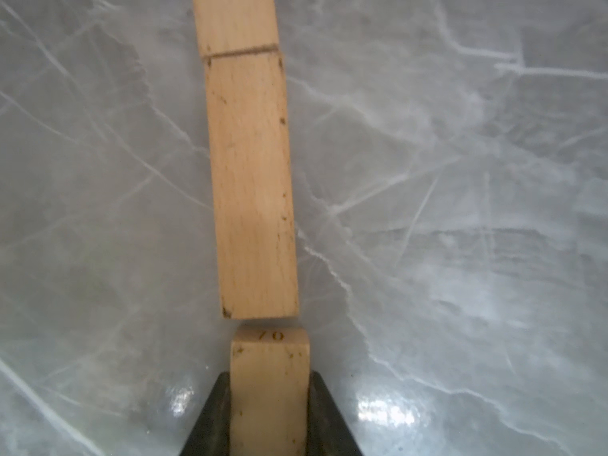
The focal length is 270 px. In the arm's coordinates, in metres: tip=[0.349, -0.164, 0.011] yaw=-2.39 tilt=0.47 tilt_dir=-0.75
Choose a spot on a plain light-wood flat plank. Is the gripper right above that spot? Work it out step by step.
Plain light-wood flat plank: at (269, 353)
Going straight down, the gripper lands at: (267, 389)
Offset right in the image ≈ 0.002 m
Offset up in the image ≈ 0.016 m
Image right, in the arm's axes = (cos(yaw), sin(yaw)) = (cos(-2.39), sin(-2.39)) = (-0.731, -0.683)
Image up, in the arm's axes = (-sin(yaw), cos(yaw)) = (0.683, -0.731)
Move = offset right × image right + offset up × image up = 0.002 × (-0.731, -0.683) + 0.016 × (0.683, -0.731) = (0.009, -0.013) m
New position = tip + move = (0.349, -0.164) + (0.009, -0.013) = (0.358, -0.177) m
Distance to move = √(0.009² + (-0.013)²) = 0.016 m
Lined up (within 0.02 m)? 0.016 < 0.02, so yes
